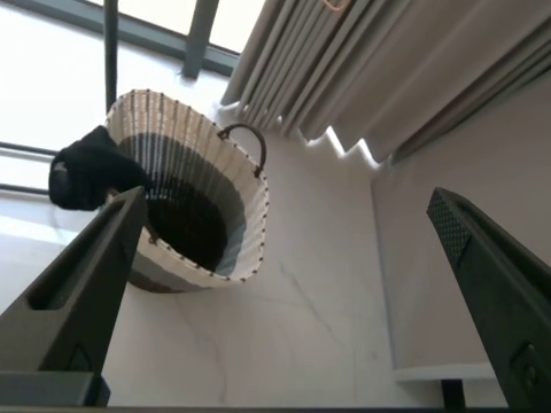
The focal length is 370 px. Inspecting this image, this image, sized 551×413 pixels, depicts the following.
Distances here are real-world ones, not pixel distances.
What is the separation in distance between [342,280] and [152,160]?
82.2 centimetres

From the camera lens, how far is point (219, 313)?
3.865 feet

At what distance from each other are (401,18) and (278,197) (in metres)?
0.68

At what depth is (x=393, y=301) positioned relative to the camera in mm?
1473

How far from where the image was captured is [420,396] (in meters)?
1.46

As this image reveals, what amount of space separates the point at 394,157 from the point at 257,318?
33.92 inches

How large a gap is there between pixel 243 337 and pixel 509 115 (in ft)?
3.60

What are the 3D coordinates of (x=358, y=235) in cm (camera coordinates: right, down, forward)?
(32.7, 11.6, 148.8)

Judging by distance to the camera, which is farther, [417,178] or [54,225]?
[417,178]

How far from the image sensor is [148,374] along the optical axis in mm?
1051

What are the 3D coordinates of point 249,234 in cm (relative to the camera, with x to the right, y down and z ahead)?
(-6.8, 7.3, 96.1)

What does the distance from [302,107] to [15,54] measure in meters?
0.95

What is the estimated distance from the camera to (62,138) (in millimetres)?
1080

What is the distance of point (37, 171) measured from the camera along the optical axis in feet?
3.33

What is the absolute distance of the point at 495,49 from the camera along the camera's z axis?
3.639 ft

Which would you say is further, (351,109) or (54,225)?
(351,109)

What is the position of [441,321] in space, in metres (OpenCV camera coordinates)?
(0.561, 0.392, 1.281)

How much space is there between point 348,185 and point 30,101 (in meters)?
1.14

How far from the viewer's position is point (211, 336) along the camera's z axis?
1.15 m

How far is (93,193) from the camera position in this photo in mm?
749
